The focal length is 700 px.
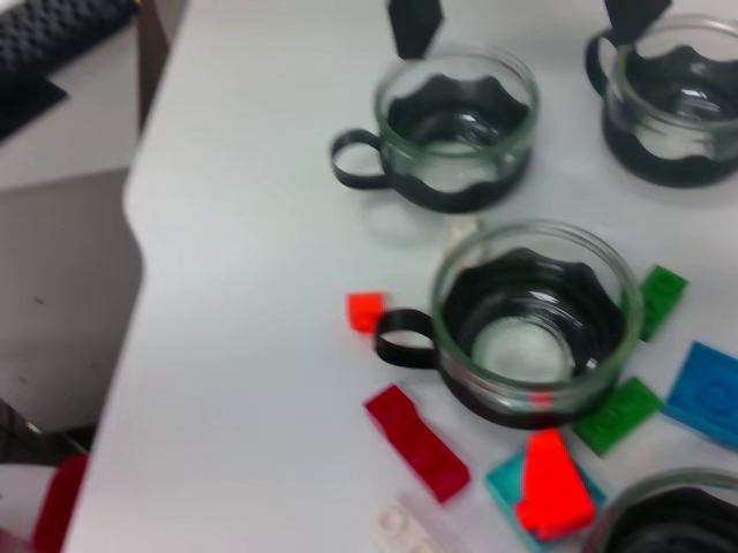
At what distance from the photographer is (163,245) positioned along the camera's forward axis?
346 millimetres

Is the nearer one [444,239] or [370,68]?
[444,239]

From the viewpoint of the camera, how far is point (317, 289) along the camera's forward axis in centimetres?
32.3

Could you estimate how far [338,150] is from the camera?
326 millimetres

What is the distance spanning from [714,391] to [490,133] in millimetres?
161

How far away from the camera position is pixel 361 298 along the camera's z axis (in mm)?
304

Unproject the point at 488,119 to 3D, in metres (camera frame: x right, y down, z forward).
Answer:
(0.056, -0.080, 0.351)

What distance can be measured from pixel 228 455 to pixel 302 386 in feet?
0.133

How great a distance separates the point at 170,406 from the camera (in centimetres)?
29.7

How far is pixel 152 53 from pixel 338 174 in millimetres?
530

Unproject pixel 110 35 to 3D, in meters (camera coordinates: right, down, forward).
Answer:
(-0.280, -0.257, 0.742)

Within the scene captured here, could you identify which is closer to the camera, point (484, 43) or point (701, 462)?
point (701, 462)

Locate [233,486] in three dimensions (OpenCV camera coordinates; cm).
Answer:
(-5.6, 8.2, 27.6)

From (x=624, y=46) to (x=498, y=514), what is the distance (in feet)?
0.718

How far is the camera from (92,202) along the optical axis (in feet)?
2.195

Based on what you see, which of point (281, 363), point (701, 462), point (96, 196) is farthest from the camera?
point (96, 196)

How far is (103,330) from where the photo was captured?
835mm

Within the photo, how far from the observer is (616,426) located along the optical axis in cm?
27.1

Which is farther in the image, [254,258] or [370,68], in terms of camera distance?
[370,68]

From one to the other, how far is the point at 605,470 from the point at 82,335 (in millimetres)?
718

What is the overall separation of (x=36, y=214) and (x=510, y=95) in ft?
1.684

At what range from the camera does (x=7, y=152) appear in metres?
0.666

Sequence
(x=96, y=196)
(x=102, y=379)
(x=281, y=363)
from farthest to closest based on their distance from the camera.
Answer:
(x=102, y=379), (x=96, y=196), (x=281, y=363)
